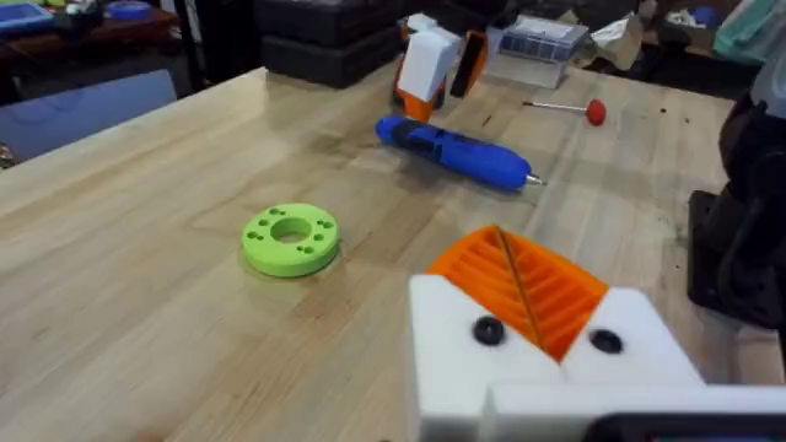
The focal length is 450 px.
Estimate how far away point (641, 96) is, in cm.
78.6
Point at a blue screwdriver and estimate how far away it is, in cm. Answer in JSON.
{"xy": [482, 160], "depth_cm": 51.0}
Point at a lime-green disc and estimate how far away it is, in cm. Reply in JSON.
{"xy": [290, 233], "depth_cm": 43.7}
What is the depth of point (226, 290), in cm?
38.2
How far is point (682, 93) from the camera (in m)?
0.81
